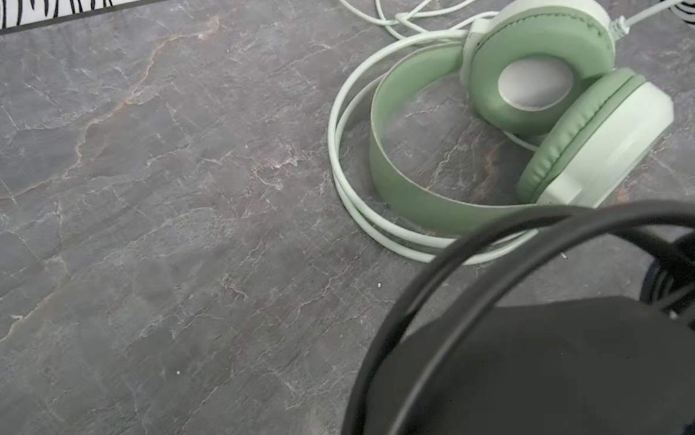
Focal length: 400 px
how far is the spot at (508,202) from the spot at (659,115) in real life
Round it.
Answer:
11cm
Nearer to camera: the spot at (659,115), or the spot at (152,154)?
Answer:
the spot at (659,115)
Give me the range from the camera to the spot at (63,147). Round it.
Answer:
31cm
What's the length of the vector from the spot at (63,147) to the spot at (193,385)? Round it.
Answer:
21cm
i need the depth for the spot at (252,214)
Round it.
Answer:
29cm
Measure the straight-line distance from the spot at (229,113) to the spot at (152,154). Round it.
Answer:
7cm
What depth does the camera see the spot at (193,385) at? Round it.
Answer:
23cm
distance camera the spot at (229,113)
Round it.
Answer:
34cm
